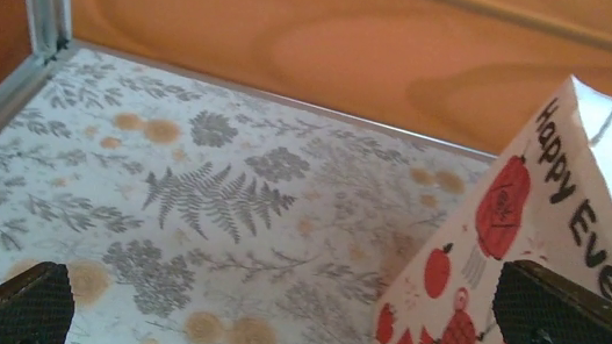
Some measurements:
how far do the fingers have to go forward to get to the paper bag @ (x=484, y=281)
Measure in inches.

The paper bag @ (x=484, y=281): 4.7 in.

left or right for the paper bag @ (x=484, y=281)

Right, judging by the image.

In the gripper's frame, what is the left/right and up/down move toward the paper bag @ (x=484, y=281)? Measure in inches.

You'd move 4.5 in to the right and 4.7 in down.

